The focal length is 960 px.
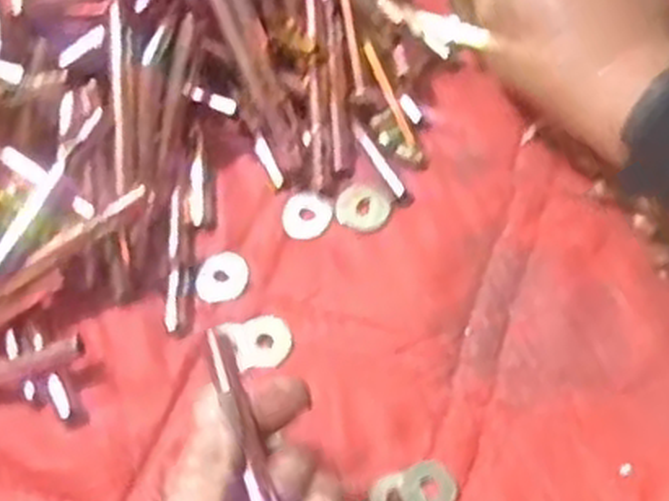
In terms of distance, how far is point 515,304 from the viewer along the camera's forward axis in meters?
0.41

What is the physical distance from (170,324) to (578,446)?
0.17 metres

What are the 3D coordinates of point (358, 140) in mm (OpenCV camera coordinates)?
(11, -50, 441)

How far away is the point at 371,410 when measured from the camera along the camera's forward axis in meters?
0.39

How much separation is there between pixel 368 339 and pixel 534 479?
8.9cm

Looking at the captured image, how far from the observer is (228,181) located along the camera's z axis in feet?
1.46

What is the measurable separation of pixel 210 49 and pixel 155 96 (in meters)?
0.04

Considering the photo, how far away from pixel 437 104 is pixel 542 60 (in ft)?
0.23

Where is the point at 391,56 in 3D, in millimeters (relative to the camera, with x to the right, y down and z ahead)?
(27, -91, 454)

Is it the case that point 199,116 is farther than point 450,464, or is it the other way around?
point 199,116

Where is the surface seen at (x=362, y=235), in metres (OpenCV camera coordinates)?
(0.013, -0.007, 0.425)

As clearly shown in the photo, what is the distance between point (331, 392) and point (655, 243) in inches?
6.07

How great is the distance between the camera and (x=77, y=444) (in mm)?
393

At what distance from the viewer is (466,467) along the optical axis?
1.226ft

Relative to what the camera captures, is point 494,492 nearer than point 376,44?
Yes

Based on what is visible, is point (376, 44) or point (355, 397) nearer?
point (355, 397)

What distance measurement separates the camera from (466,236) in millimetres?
420

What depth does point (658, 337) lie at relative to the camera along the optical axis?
387mm

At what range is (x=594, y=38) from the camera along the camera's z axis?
0.39 metres

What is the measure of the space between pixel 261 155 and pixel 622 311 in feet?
0.58

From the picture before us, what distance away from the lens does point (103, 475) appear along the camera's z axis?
387mm
